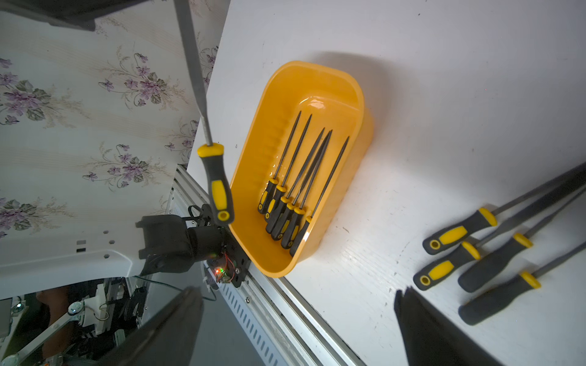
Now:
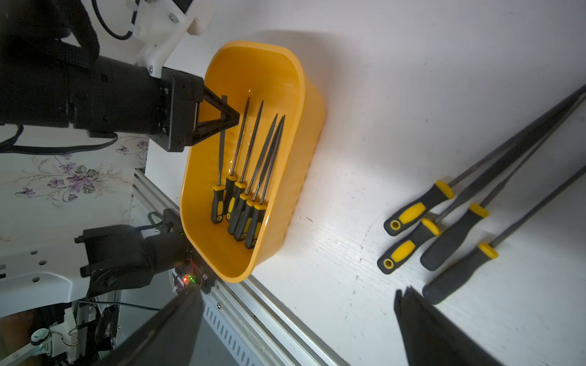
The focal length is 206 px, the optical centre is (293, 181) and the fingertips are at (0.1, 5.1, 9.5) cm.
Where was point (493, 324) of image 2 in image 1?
[531, 353]
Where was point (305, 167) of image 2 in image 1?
[349, 180]
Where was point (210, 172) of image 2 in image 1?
[255, 173]
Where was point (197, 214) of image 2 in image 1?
[241, 211]
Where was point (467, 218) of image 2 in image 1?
[510, 247]
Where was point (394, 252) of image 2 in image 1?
[431, 270]
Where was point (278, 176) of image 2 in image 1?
[320, 185]
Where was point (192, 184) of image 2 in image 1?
[239, 182]
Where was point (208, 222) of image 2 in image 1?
[249, 219]
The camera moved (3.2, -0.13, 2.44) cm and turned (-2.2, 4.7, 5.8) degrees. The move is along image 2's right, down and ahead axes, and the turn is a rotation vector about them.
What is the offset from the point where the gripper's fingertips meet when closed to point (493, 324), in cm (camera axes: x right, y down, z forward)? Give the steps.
Match in image 1: (531, 353)
Lens distortion: small, but non-square pixels can throw off triangulation
Depth ≈ 15.8 cm
Right of the camera ≈ 15.4 cm
Down from the camera ≈ 10.2 cm
Offset = (right, down, depth) - fingertips = (15.4, 10.2, 15.8) - (0.1, 5.1, 9.5) = (15.3, 5.1, 6.3) cm
Between the fingers? no
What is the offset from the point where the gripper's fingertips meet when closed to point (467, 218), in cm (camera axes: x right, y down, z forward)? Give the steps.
Match in image 1: (510, 247)
Lens distortion: small
With the camera's turn undone = (510, 247) rotated by (2.2, -4.7, -5.8) degrees = (480, 214)
Shift in x = 480 - 467 = 13 px
Pixels from centre = 480 - 293 = 187 px
Depth = (focal length * move right - pixels from centre * move ahead) / shift = (206 * 3.2 - 187 * 2.44) / 13 = (659.2 - 456.28) / 13 = 202.92 / 13 = 15.6 cm
Right of the camera ≈ 13.2 cm
Down from the camera ≈ 2.6 cm
Offset = (right, down, depth) - fingertips = (13.2, 2.6, 15.6) - (0.1, 5.1, 9.5) = (13.1, -2.5, 6.1) cm
Between the fingers? no
